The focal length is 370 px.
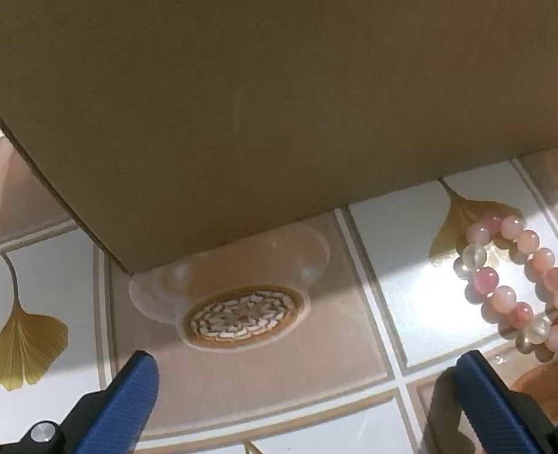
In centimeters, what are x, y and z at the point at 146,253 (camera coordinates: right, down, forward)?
(-4.7, 0.9, 12.3)

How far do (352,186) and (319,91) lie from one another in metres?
0.05

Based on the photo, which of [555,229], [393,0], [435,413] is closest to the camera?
[393,0]

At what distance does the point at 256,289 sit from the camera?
12.6 cm

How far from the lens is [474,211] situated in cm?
13.6

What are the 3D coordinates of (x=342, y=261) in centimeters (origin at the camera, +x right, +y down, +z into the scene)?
(2.3, 1.2, 12.9)

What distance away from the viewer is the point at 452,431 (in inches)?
3.67

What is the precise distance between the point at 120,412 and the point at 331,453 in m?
0.06

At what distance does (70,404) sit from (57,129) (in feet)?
0.31

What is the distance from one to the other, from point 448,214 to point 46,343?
170mm

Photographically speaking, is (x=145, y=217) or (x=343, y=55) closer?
(x=343, y=55)

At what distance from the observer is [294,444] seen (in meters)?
0.10

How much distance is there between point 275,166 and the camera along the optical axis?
0.11 metres

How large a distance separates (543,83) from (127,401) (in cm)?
17.6

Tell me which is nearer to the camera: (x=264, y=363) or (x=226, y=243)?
(x=264, y=363)

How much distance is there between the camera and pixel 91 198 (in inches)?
3.63

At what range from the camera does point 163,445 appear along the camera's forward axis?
0.322ft

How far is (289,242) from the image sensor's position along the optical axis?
0.14 metres

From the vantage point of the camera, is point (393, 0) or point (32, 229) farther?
point (32, 229)

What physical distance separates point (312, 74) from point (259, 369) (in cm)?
8.8

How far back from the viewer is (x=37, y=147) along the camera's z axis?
0.235 ft

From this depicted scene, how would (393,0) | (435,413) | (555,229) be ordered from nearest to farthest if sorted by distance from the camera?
1. (393,0)
2. (435,413)
3. (555,229)

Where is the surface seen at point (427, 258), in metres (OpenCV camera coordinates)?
(0.055, 0.011, 0.127)
